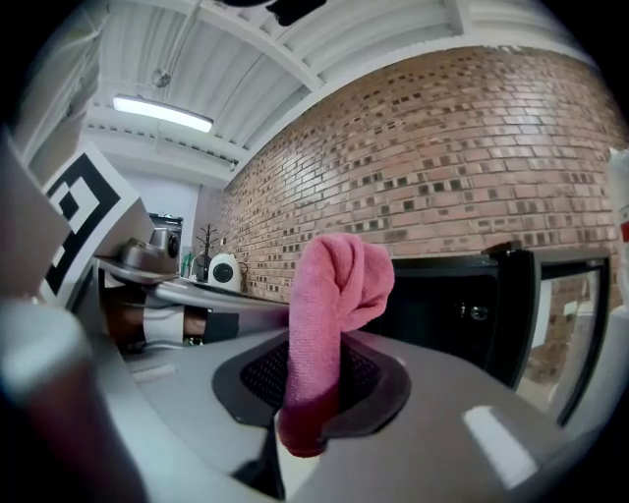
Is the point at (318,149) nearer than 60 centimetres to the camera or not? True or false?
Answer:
False.
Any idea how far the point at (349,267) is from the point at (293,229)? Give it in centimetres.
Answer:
Approximately 95.6 centimetres.
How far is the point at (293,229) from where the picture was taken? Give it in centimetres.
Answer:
Approximately 101.9 centimetres.
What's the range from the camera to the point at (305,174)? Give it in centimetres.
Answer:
Approximately 98.3 centimetres.
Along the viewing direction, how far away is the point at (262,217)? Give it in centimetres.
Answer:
Approximately 131.5 centimetres.
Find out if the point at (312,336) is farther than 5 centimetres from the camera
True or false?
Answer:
True.
